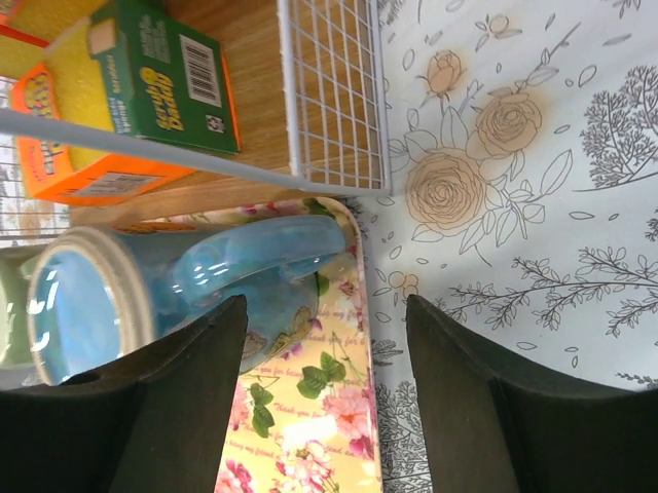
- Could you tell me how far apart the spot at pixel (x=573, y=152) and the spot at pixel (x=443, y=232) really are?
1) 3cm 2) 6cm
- 2
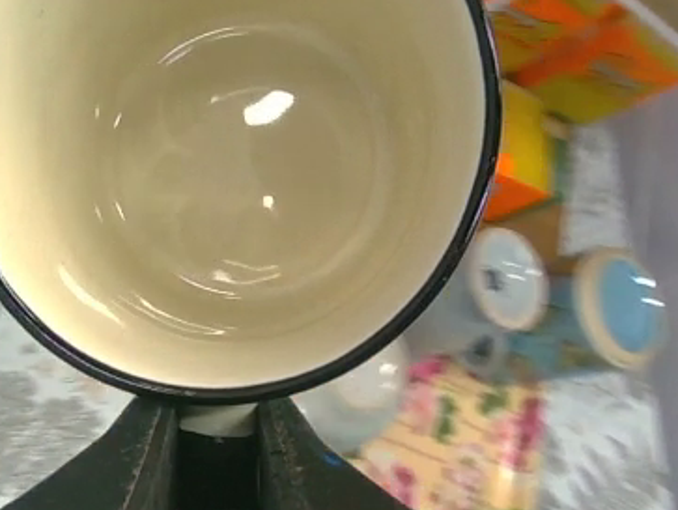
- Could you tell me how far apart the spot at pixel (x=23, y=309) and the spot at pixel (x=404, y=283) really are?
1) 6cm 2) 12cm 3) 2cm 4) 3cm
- 1
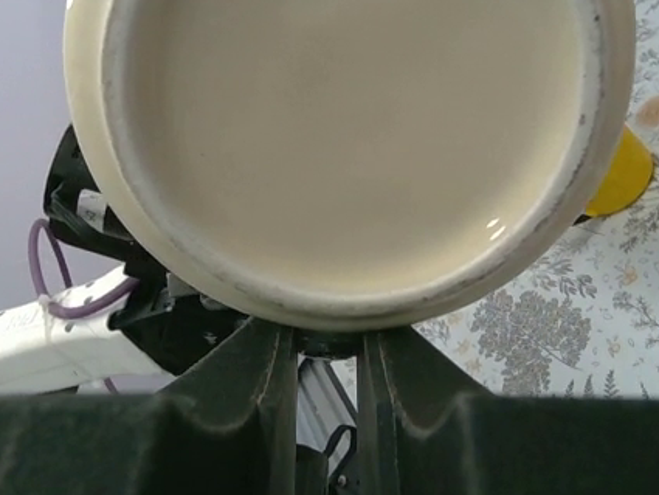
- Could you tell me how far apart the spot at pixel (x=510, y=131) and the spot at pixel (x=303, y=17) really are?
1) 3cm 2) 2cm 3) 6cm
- 1
